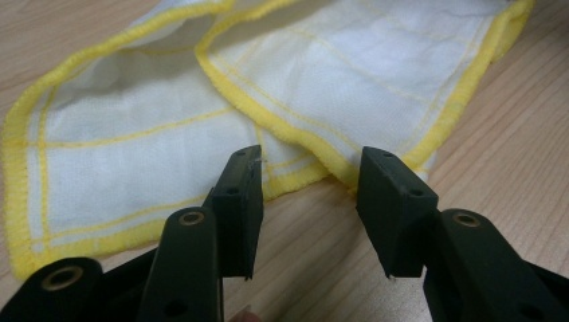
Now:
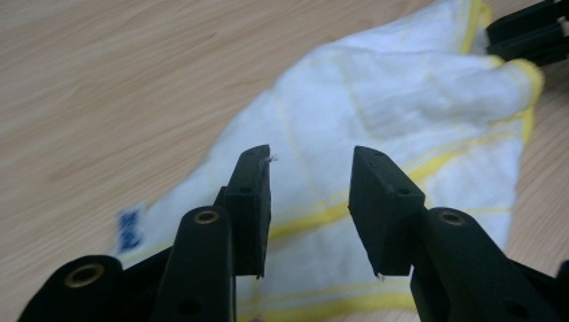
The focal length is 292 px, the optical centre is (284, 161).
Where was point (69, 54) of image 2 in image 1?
out of view
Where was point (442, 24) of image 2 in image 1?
out of view
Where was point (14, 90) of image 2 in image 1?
out of view
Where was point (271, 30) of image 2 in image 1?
out of view
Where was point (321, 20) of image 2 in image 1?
out of view
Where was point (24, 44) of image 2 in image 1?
out of view
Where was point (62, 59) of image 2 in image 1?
out of view
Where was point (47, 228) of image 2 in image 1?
out of view
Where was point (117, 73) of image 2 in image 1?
out of view
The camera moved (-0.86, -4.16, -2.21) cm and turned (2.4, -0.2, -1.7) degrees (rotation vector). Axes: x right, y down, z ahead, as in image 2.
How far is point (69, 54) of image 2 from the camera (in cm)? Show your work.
In image 1: out of view, so can't triangulate
Depth ≈ 21.8 cm
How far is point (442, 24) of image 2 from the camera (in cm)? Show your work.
In image 1: out of view, so can't triangulate
Depth ≈ 21.2 cm
